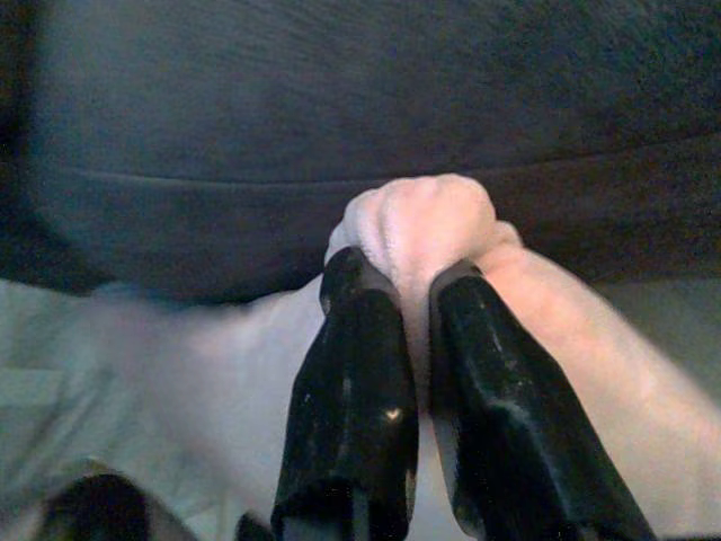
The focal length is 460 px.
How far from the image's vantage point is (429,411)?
8.2 cm

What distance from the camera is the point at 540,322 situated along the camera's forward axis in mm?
106

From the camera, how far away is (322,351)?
0.067 meters

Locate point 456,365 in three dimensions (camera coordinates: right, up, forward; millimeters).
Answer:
(14, -14, 66)

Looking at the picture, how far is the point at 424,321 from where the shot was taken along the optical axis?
8.3 centimetres

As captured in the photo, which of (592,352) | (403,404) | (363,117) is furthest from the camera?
(363,117)

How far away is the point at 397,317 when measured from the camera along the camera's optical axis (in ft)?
0.236

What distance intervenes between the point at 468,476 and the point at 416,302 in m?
0.030

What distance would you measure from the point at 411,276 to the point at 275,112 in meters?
0.102

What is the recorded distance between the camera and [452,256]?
8.9 cm

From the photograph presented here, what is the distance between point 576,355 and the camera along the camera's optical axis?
0.358 feet

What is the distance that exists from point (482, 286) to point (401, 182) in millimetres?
36

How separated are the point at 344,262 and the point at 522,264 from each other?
0.158 feet

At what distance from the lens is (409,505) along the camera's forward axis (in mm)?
60

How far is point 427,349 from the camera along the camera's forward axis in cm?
8.2

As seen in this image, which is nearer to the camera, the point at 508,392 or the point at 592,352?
the point at 508,392

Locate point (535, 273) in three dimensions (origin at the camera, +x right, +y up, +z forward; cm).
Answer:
(4.3, -0.2, 11.1)

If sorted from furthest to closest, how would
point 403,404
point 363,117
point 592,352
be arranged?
1. point 363,117
2. point 592,352
3. point 403,404

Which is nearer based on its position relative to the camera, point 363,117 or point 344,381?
point 344,381

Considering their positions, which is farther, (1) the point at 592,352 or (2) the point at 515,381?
(1) the point at 592,352

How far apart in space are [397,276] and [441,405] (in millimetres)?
24

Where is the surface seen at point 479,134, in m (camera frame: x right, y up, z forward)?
(0.042, 0.046, 0.159)
